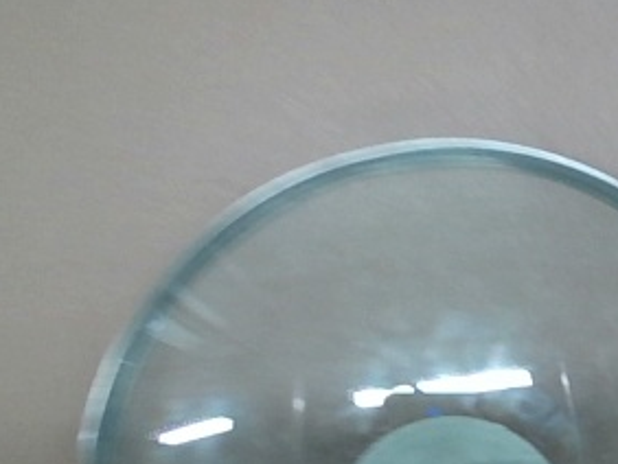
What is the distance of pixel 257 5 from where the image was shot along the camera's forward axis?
0.291 metres

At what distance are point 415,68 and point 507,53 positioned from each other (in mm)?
30

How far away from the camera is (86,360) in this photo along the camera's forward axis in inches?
11.38

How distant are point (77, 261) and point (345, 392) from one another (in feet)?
0.323

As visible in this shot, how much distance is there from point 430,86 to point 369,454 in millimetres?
121

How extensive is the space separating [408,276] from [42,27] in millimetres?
147

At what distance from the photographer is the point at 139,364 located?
0.286 m

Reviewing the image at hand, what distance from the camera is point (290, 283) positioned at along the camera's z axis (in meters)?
0.281

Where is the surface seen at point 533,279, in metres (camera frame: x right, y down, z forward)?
(0.073, 0.015, 0.270)

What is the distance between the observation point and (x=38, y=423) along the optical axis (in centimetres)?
28.9

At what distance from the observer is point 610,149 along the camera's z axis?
0.270 meters

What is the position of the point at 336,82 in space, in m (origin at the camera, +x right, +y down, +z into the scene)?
(0.010, -0.049, 0.285)

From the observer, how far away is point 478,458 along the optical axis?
0.772 feet

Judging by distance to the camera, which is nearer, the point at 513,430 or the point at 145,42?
the point at 513,430

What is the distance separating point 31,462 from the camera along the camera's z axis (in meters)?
0.289

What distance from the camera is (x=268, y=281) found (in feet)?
0.926

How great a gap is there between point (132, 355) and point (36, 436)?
42 mm

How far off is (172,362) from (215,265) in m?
0.035

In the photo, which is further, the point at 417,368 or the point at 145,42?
the point at 145,42

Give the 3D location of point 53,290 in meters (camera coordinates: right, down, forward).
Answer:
(-0.083, 0.020, 0.292)
